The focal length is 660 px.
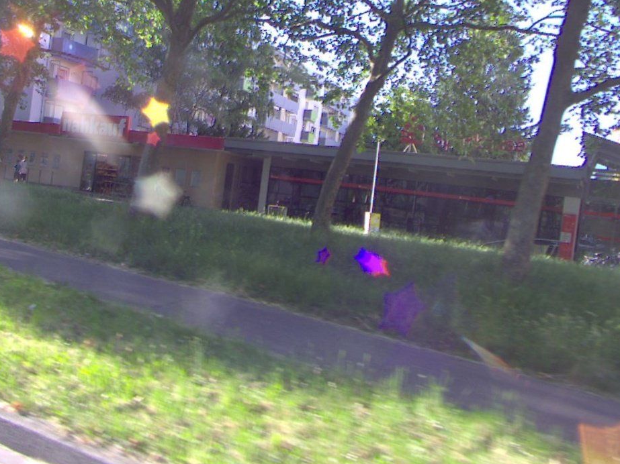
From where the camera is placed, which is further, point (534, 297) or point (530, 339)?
point (534, 297)

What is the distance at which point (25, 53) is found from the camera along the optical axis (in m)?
24.2

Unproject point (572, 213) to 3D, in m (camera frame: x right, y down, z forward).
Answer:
(10.90, -0.79, 29.28)

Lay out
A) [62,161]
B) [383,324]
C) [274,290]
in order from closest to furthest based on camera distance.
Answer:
[383,324] < [274,290] < [62,161]

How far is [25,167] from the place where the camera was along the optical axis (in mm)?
37795

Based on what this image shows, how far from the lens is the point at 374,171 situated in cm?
3244

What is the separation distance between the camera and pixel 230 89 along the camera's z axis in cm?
4995

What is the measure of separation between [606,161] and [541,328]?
79.4 ft

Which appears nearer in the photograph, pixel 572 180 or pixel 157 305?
pixel 157 305

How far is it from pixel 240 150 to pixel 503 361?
27073mm

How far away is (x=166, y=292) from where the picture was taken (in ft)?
27.1

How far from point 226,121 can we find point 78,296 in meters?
42.3

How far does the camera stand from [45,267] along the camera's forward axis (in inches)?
349

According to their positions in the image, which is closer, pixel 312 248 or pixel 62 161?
pixel 312 248

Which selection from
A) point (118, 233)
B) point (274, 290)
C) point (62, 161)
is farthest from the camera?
point (62, 161)

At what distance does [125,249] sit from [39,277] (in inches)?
151

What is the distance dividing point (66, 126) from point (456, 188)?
21981 millimetres

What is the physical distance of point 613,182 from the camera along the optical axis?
3438cm

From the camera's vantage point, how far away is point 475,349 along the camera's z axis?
7.44m

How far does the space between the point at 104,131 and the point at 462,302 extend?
30.7m

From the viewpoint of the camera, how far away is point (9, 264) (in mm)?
8609

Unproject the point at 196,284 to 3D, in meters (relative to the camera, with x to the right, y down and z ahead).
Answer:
(-1.61, 0.71, 9.23)

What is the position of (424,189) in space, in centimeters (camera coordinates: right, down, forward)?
(526, -196, 3191)
